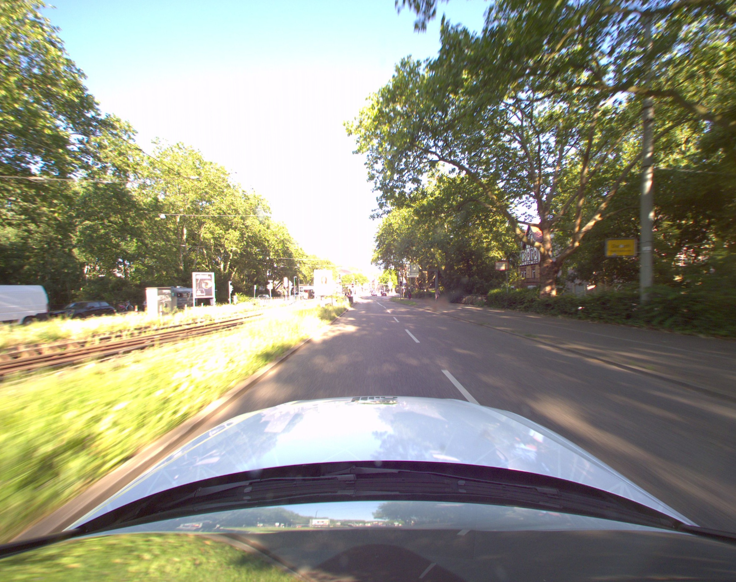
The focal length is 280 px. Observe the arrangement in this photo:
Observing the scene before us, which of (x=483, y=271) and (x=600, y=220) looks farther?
(x=483, y=271)

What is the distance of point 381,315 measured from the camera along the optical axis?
18531 millimetres

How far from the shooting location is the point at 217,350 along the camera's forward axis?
6.33 m

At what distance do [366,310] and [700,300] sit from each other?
17829mm

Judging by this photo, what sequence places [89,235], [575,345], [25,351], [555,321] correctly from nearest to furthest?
[575,345] < [25,351] < [555,321] < [89,235]

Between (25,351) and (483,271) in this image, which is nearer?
(25,351)

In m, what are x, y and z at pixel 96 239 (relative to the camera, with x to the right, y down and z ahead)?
(-34.44, -6.45, 36.17)

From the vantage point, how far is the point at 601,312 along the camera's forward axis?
38.6 feet

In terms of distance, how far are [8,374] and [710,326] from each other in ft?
56.6

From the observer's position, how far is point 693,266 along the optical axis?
959 cm

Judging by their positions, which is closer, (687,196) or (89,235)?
(687,196)

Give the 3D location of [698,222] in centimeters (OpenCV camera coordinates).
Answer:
(2364, -481, 1982)

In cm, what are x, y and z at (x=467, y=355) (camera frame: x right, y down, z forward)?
(237, 152, 669)

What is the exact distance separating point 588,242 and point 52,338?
32.0 meters

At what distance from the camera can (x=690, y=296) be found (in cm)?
834

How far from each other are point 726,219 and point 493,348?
17063mm

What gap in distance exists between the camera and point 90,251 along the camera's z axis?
106 feet

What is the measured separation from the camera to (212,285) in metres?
22.7

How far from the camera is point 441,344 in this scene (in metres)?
8.05

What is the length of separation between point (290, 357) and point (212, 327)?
935 cm

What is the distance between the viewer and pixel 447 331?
1074 cm

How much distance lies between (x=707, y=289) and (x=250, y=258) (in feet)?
191

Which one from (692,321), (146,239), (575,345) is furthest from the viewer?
(146,239)
